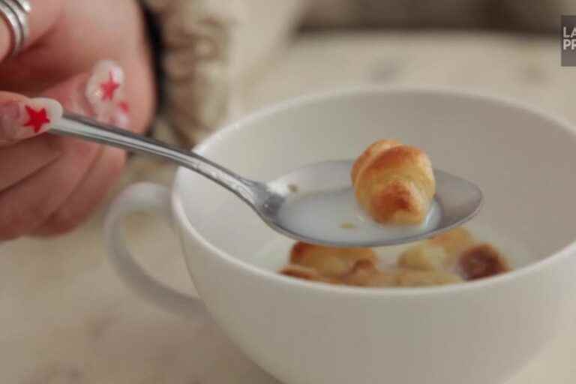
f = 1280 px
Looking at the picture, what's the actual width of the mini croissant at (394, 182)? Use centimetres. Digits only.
2.4

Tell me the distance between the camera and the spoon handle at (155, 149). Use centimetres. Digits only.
36.5

